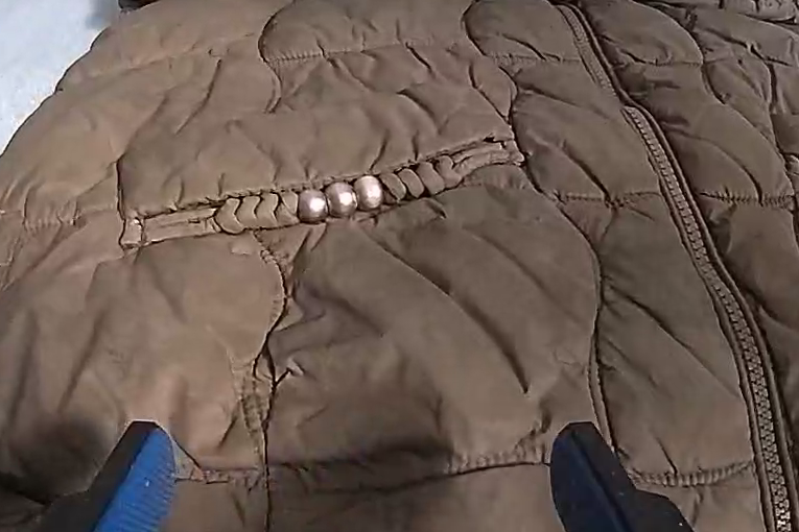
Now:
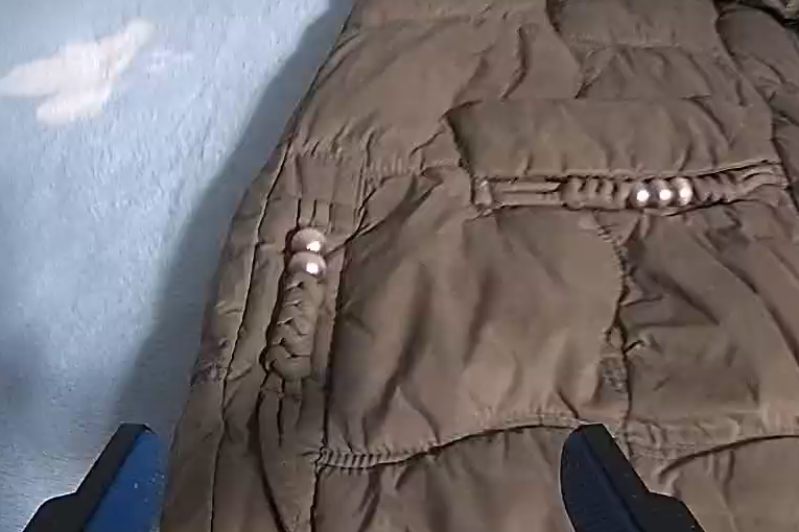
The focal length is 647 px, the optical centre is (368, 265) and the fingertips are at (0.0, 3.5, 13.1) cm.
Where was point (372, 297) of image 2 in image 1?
out of view
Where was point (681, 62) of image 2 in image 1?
[400, 56]
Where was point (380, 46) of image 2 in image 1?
[62, 103]
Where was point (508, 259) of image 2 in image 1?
[128, 296]
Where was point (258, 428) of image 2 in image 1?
out of view
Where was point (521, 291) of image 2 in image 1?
[129, 329]
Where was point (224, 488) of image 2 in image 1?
out of view
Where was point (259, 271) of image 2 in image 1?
out of view
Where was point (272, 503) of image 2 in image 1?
out of view
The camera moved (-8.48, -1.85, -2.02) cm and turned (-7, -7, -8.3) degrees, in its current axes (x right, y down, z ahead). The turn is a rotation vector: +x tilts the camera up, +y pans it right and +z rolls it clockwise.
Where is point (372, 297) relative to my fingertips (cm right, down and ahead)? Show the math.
Match in image 1: out of view, so can't triangulate
Depth ≈ 18.6 cm
Right of the camera = (x - centre x) × depth / focal length = (372 - 368) × 18.6 / 647 = 0.1 cm
Down from the camera = (y - centre y) × depth / focal length = (297 - 265) × 18.6 / 647 = 0.9 cm
From the fingertips = (right, down, depth) - fingertips = (0.1, 0.9, 18.6) - (0.0, 3.5, 13.1) = (0.1, -2.6, 5.5) cm
Between the fingers? no
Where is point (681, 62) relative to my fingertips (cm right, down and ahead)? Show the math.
Match in image 1: (400, 56)
Lens distortion: too large to triangulate
Depth ≈ 26.0 cm
Right of the camera ≈ 14.3 cm
Down from the camera ≈ -9.3 cm
From the fingertips = (right, down, depth) - fingertips = (14.3, -9.3, 26.0) - (0.0, 3.5, 13.1) = (14.3, -12.8, 12.9) cm
Between the fingers? no
